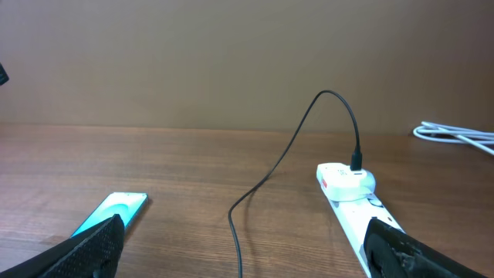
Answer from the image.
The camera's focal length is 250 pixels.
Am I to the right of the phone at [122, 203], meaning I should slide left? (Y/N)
Y
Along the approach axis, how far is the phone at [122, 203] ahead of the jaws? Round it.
24 centimeters more.
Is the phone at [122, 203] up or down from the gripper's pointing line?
The gripper should go down.
